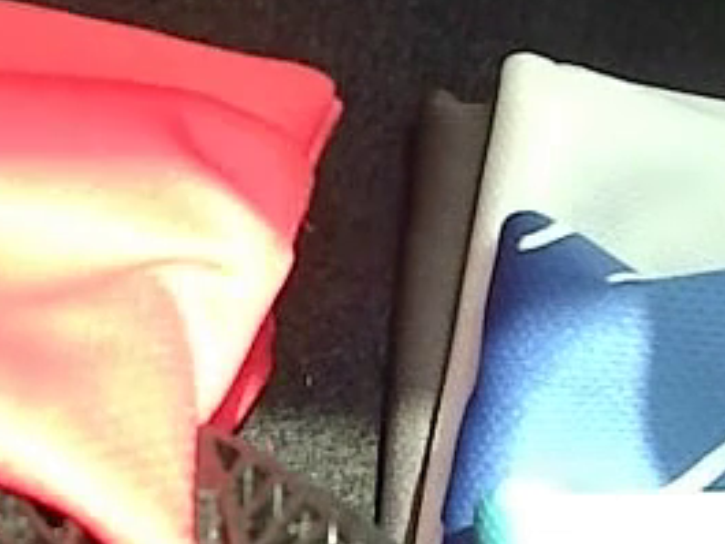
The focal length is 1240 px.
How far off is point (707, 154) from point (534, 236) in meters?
0.036

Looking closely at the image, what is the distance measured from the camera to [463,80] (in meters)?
0.206

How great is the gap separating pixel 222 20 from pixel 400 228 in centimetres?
4.4

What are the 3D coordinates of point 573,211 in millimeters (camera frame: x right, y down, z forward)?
(30, -9, 181)

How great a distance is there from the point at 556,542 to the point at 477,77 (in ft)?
0.297

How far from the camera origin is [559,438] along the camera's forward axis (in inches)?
6.30

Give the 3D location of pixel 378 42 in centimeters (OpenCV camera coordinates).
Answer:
(0.3, -3.7, 20.3)

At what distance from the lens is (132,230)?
134mm

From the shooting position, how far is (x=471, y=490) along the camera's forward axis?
16.3 cm

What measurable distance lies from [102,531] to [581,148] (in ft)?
0.321

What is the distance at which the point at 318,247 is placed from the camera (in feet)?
0.656

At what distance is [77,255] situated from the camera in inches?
5.21

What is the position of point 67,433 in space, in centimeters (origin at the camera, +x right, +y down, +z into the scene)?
(-2.9, 1.6, 12.0)

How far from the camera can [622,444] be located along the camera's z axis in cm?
16.2

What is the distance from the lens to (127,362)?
12.8 centimetres

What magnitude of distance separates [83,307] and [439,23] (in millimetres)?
97

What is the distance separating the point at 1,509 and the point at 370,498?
0.093m

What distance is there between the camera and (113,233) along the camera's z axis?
13.3cm
